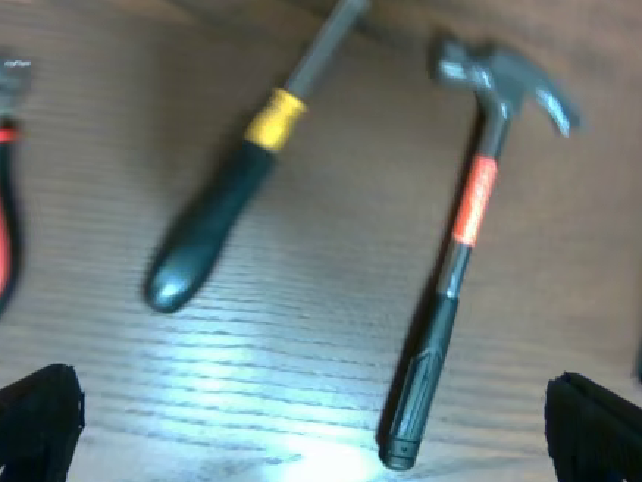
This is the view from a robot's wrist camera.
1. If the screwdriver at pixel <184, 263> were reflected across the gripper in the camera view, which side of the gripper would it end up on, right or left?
right
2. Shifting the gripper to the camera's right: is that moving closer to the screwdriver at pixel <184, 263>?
no
